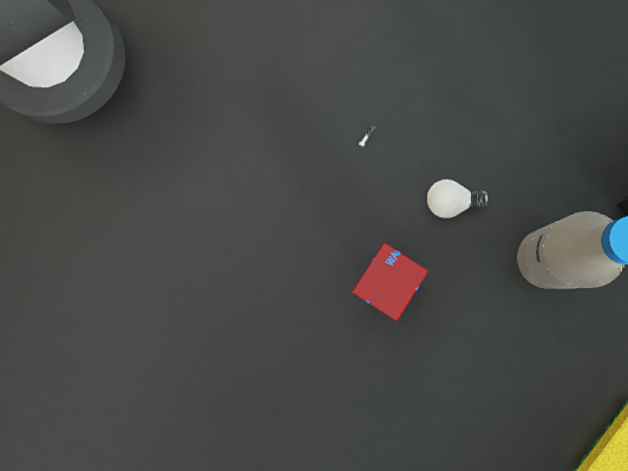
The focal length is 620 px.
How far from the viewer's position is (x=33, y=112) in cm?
64.8

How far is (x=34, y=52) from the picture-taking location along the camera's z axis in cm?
58.6

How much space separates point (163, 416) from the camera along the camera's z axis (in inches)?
25.07

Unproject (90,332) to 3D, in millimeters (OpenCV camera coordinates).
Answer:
(-220, 96, 655)

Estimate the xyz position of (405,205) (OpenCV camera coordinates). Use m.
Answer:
(0.094, -0.030, 0.622)

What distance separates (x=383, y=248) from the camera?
0.428 metres

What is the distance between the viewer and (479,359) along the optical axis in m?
0.599

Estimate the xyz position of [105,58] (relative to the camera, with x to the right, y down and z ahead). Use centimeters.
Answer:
(-20.5, -17.7, 64.2)

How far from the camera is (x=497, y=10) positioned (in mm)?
627

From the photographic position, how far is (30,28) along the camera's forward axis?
0.535 m

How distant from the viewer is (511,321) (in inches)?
23.51

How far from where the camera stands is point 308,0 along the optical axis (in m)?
0.656
